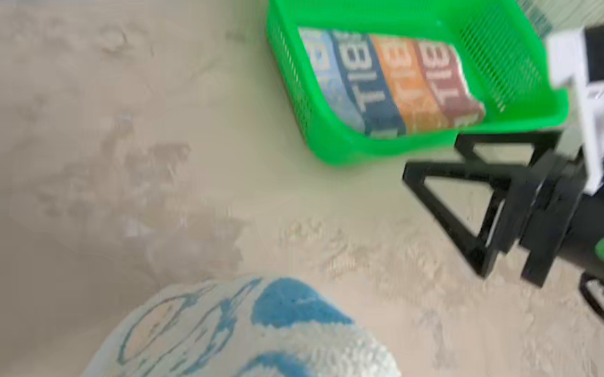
Quick one: depth of point (151, 60)?
(A) 23 cm
(B) 47 cm
B
Camera distance of point (435, 174)?
(A) 29 cm
(B) 126 cm
(C) 47 cm
(D) 77 cm
A
Camera-to-point (25, 89) range?
(A) 42 cm
(B) 170 cm
(C) 84 cm
A
